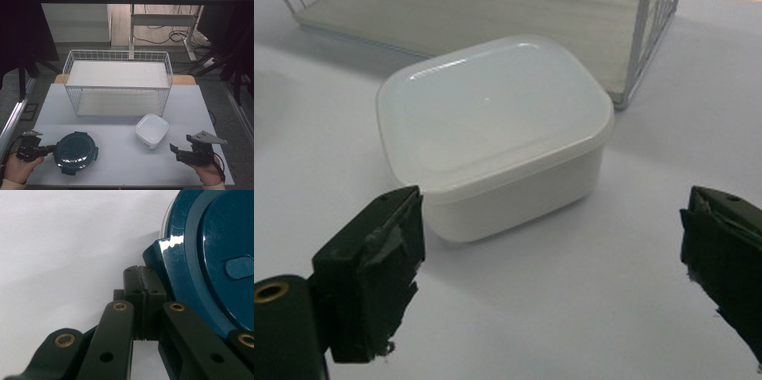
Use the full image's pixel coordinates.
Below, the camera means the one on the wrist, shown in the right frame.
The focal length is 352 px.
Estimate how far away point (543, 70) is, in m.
0.215
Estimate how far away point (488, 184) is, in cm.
17.2
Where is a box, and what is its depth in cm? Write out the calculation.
Location: (492, 131)
Edge pixels: (391, 171), (607, 95)
Span in the image = sqrt((607 - 391)^2 + (171 - 95)^2) = 229 px
True span: about 12.3 cm
Distance = focal length * true span / span in the image = 352 * 12.3 / 229 = 18.9 cm
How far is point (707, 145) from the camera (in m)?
0.250
